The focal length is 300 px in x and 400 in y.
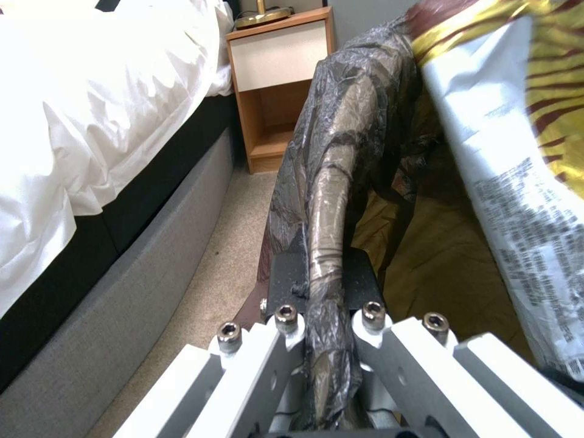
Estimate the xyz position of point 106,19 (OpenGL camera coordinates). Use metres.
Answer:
(-0.391, 0.322, -0.621)

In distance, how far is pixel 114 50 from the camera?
574 millimetres

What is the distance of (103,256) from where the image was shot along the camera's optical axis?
56.2cm

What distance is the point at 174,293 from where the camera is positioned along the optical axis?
73.0 cm

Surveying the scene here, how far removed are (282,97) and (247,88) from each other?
0.265 meters

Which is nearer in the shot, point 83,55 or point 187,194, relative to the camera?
point 83,55

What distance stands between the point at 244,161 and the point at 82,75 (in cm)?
79.3

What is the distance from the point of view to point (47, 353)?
0.461 meters

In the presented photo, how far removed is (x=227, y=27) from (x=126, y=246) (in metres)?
0.709

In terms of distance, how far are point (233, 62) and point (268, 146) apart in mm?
289

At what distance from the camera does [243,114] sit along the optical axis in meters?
1.134

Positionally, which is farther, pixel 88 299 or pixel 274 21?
pixel 274 21

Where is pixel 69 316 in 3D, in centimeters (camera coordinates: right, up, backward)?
(-38.2, -12.3, -50.5)

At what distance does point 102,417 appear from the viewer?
1.863ft

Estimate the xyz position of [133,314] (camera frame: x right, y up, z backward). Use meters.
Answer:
(-0.325, -0.143, -0.606)

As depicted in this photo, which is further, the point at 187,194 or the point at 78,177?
the point at 187,194

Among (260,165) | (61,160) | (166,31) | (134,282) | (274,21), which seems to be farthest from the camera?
(260,165)

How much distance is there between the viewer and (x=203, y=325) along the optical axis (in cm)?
70.0

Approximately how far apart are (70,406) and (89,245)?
0.684ft

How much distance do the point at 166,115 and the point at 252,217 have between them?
0.392m

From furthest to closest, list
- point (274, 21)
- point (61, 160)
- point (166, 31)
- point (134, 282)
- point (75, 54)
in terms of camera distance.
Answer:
point (274, 21)
point (166, 31)
point (134, 282)
point (75, 54)
point (61, 160)

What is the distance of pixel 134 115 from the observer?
22.92 inches

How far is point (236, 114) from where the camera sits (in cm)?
113.5
